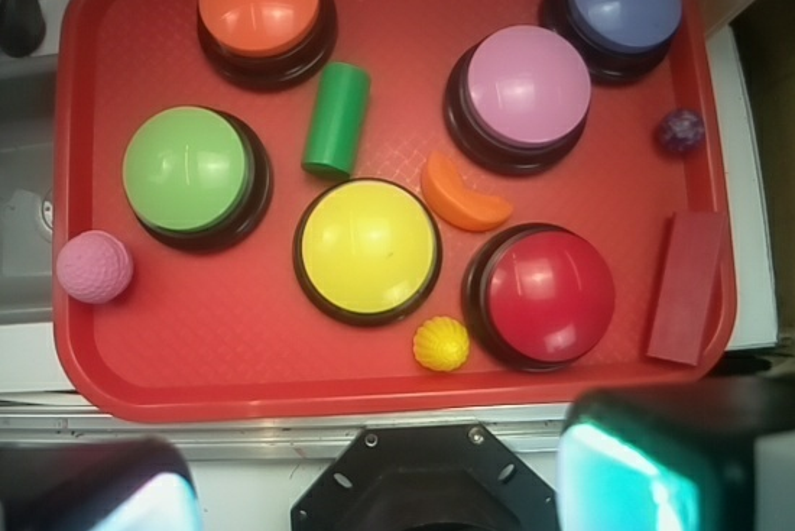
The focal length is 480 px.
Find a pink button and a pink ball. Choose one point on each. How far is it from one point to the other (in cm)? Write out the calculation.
Pink button: at (526, 84), depth ≈ 25.8 cm
Pink ball: at (93, 266), depth ≈ 25.9 cm
Gap in the image plane ≈ 26.0 cm
Depth gap = 25.9 - 25.8 = 0.1 cm
Distance = √(gap in the image plane² + depth gap²) = √(26.0² + 0.1²) = 26.0 cm
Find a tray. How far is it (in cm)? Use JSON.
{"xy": [230, 378], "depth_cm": 28.4}
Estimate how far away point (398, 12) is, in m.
0.29
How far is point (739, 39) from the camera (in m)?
0.30
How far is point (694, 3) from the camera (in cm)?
28.2
